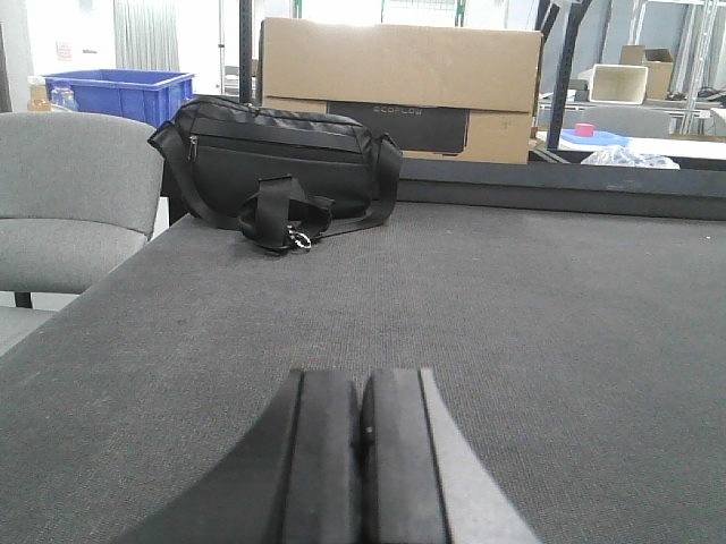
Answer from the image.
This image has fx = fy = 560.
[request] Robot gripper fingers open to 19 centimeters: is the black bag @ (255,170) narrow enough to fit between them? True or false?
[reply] false
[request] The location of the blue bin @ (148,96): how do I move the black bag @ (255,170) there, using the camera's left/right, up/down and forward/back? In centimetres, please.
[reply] 38.0 centimeters left, then 27.2 centimeters up, then 64.6 centimeters forward
